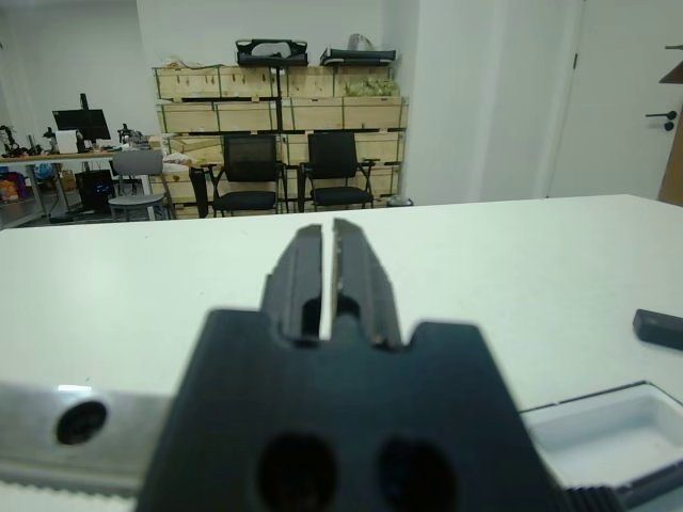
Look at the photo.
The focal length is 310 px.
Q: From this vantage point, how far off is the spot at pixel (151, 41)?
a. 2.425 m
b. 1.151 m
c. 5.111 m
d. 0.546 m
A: a
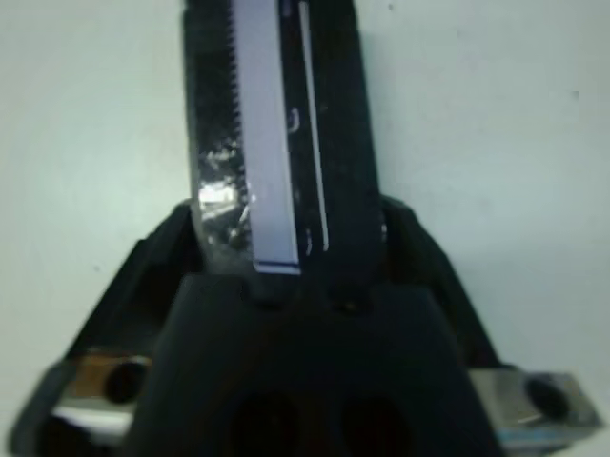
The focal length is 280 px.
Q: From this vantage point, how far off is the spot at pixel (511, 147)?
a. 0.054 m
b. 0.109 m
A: b
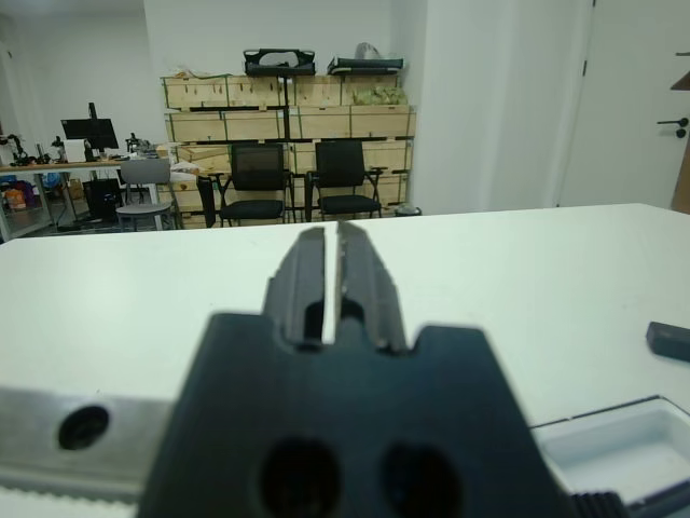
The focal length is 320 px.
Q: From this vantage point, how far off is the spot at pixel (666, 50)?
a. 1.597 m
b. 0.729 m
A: a
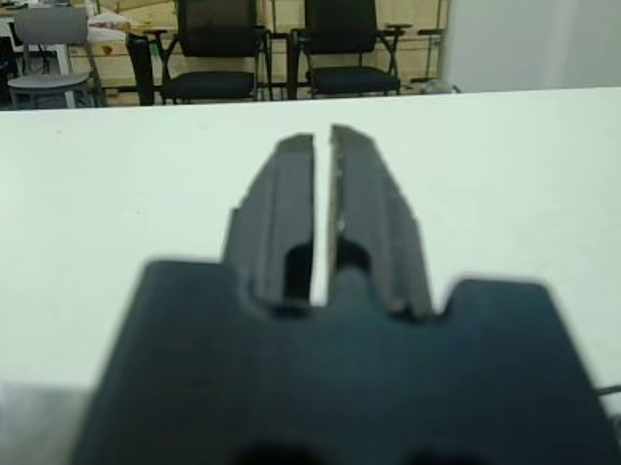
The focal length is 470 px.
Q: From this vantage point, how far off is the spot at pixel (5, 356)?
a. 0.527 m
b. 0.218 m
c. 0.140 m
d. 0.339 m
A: b
